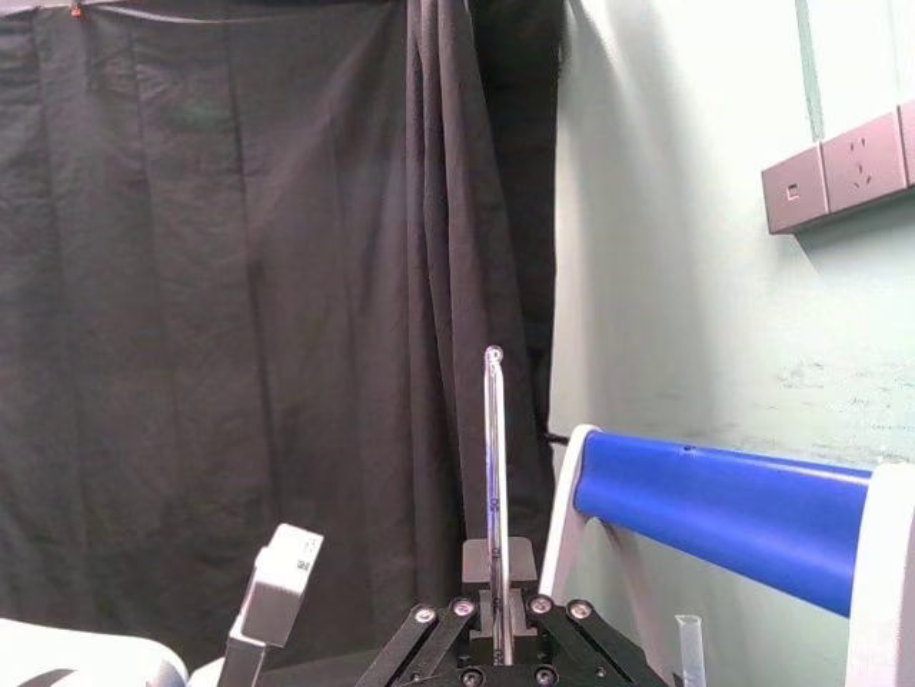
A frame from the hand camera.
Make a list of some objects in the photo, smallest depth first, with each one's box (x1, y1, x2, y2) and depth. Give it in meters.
- blue and white rack: [540, 427, 915, 687], 0.271 m
- clear plastic tube: [676, 615, 706, 687], 0.429 m
- wall power socket: [822, 110, 908, 212], 0.597 m
- black curtain: [0, 0, 552, 667], 1.164 m
- black curtain: [469, 0, 565, 560], 1.207 m

